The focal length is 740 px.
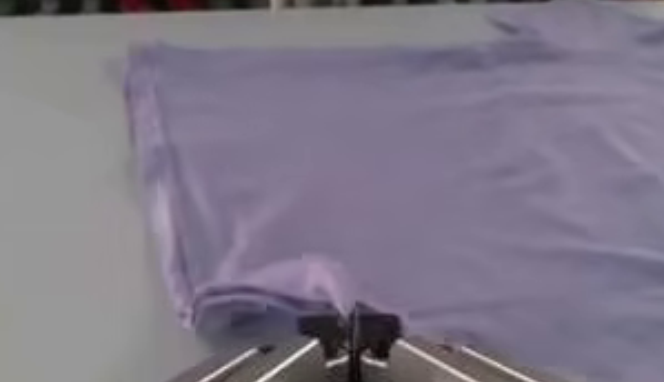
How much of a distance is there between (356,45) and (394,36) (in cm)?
4.5

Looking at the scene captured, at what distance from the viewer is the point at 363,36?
0.62 m

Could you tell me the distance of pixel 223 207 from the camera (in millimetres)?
392

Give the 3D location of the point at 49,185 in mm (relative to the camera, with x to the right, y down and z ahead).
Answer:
(-155, -3, 395)

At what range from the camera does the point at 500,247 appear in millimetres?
382

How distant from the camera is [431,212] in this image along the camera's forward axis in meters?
0.41

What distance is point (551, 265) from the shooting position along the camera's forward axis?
1.223 feet

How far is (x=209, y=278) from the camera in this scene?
34.3 centimetres

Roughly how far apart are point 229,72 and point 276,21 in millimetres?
115

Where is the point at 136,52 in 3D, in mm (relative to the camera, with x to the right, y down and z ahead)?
(-147, -104, 539)

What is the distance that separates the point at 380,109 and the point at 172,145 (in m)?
0.15

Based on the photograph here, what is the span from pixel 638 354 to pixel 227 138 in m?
0.26

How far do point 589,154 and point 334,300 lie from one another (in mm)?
239

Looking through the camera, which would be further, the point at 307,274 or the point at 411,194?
the point at 411,194

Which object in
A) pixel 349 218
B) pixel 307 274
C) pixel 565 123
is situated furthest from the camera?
pixel 565 123

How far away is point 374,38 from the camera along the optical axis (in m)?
0.61

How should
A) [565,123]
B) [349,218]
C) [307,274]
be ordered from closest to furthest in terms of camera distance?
[307,274] → [349,218] → [565,123]

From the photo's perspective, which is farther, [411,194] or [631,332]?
[411,194]

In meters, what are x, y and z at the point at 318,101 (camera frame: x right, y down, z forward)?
(-0.010, -0.063, 0.508)

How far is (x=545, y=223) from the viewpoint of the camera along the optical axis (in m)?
0.41

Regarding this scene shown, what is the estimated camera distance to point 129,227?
0.37 metres

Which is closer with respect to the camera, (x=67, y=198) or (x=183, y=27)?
(x=67, y=198)

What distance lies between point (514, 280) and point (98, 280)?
0.644 feet
